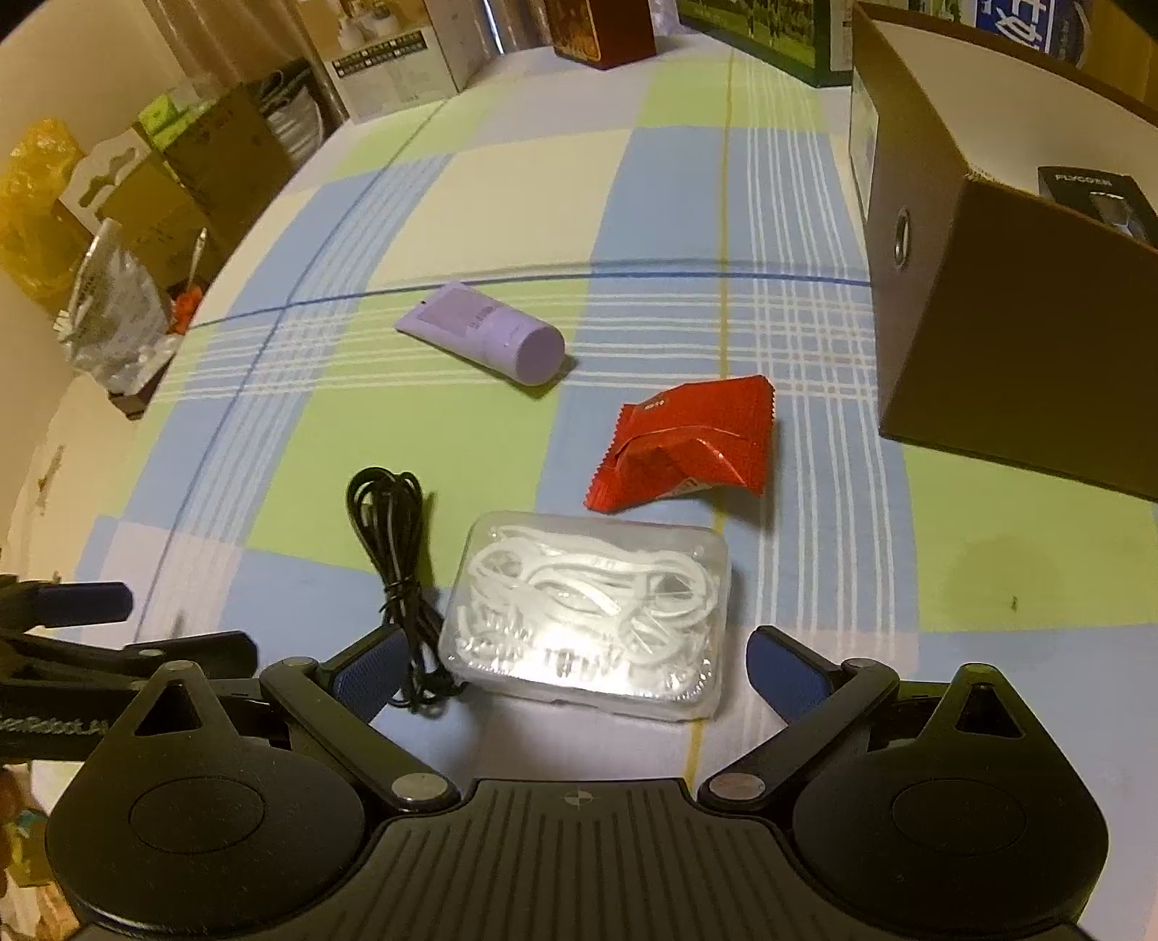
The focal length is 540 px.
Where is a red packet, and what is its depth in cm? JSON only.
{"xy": [697, 436], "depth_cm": 17.2}
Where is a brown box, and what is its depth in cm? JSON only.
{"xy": [1015, 308], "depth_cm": 11.4}
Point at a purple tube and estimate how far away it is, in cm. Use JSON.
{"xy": [464, 321], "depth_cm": 24.3}
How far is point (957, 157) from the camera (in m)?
0.094
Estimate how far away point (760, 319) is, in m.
0.234
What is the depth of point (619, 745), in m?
0.164
